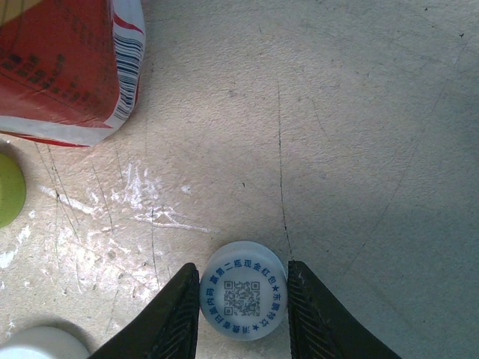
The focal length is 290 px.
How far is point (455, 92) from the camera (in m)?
0.102
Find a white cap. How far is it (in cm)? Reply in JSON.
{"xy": [243, 290], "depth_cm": 9.1}
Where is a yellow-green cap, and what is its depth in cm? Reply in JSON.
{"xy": [8, 191], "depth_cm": 10.4}
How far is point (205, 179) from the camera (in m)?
0.107
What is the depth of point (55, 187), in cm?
10.9
